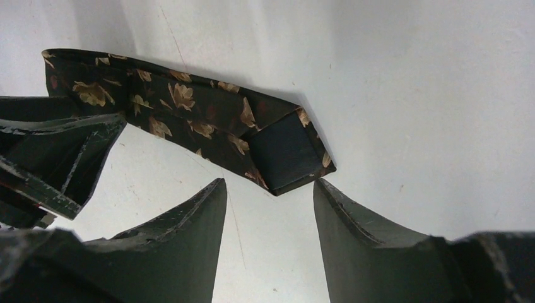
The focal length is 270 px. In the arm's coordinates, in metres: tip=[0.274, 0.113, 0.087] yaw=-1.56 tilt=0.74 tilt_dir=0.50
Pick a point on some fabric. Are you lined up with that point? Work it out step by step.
Fabric: at (242, 127)
Going straight down, the gripper lands at: (307, 152)
Offset right in the picture ~ -0.053 m
Offset up in the picture ~ 0.019 m
Picture right, in the arm's axes = (cos(yaw), sin(yaw)) = (cos(-1.56), sin(-1.56)) = (0.011, -1.000)
Picture up, in the arm's axes = (-sin(yaw), cos(yaw)) = (1.000, 0.011)
Move = offset right * picture right + offset up * picture up = -0.053 * (0.011, -1.000) + 0.019 * (1.000, 0.011) = (0.018, 0.053) m
Target = tip + move = (0.274, 0.113) + (0.018, 0.053) = (0.292, 0.166) m
Distance to move = sqrt(0.018**2 + 0.053**2) = 0.056 m
Lined up (within 0.02 m)? 0.056 >= 0.02, so no
